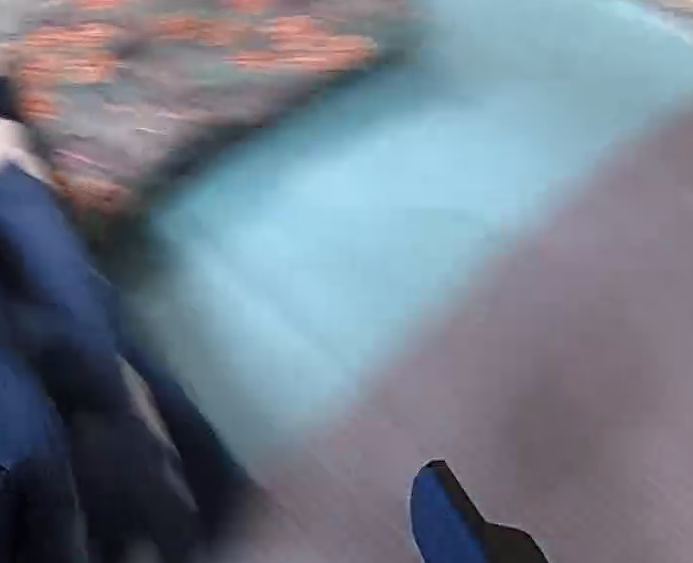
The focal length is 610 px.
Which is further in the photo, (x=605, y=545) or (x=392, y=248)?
(x=392, y=248)

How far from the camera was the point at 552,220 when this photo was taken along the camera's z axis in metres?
0.240

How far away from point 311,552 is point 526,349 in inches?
3.90

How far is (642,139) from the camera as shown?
0.281 m

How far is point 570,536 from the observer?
0.166 metres

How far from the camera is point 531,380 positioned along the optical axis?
0.199 metres

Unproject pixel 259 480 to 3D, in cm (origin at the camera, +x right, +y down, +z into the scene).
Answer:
(-2.6, 6.1, 18.0)

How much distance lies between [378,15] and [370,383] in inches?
7.14

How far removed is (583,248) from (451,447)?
3.91 inches

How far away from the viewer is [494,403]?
0.639ft

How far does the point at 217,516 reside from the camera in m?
0.173

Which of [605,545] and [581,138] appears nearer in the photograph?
[605,545]

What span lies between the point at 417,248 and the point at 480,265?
0.025 meters

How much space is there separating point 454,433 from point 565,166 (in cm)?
14.0

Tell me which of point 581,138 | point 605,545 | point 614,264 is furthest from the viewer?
point 581,138

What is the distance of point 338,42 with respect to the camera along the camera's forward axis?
27.0cm

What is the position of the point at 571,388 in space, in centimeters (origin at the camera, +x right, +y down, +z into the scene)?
(7.8, 3.5, 19.6)

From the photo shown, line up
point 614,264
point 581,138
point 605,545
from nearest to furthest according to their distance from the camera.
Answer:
point 605,545, point 614,264, point 581,138

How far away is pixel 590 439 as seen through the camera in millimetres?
185

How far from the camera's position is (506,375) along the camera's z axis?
200 millimetres

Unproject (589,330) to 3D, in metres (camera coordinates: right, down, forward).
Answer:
(0.089, 0.016, 0.208)
